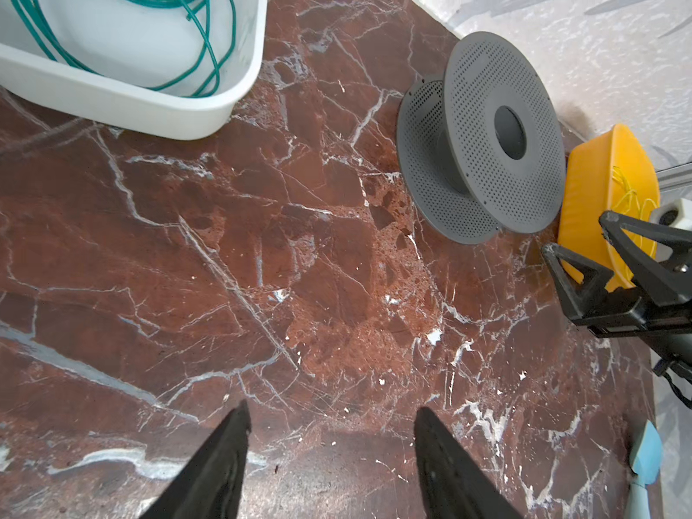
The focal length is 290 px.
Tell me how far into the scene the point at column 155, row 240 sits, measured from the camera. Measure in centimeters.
19.5 cm

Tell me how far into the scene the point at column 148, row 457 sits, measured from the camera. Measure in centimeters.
18.0 cm

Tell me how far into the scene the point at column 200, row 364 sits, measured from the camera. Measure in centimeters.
20.1 cm

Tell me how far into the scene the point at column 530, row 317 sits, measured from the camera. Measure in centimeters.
40.5 cm

